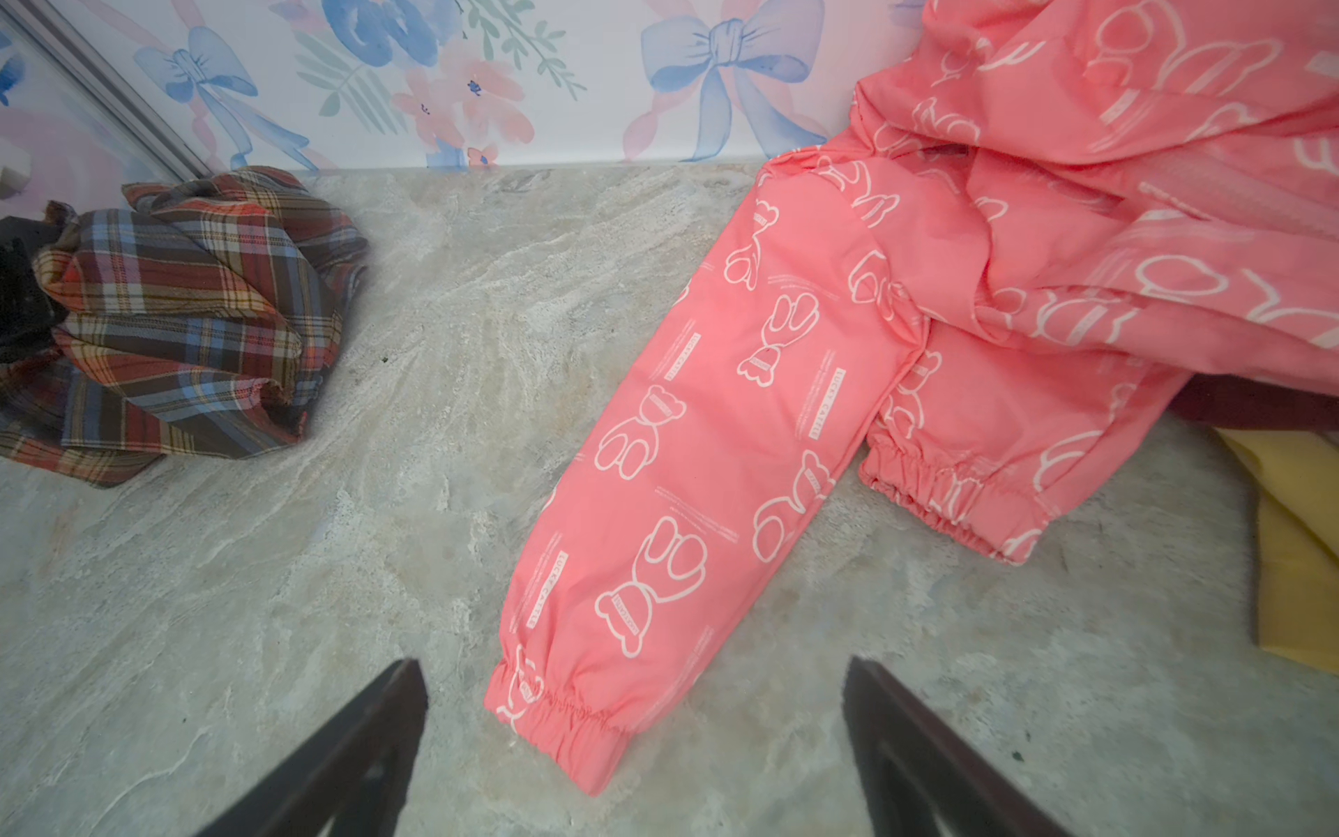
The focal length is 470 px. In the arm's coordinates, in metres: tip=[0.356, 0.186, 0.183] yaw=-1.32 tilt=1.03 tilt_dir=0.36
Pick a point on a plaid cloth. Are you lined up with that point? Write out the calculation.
Plaid cloth: pixel (202, 286)
Where the gripper would land if it went straight down: (687, 710)
Gap right in the picture ≈ -0.309 m
Gap up in the picture ≈ 0.238 m
Picture right, in the arm's axes = (cos(yaw), sin(yaw)) = (cos(-1.32), sin(-1.32)) = (0.248, -0.969)
Picture up, in the arm's axes = (-sin(yaw), cos(yaw)) = (0.969, 0.248)
Move = gap right × picture right + gap up × picture up = -0.309 × (0.248, -0.969) + 0.238 × (0.969, 0.248) = (0.154, 0.358) m
Goal = tip + move = (0.356, 0.186) + (0.154, 0.358) = (0.510, 0.544) m
Distance to move = √(0.154² + 0.358²) = 0.390 m
Lined up (within 0.02 m)? 0.390 ≥ 0.02, so no
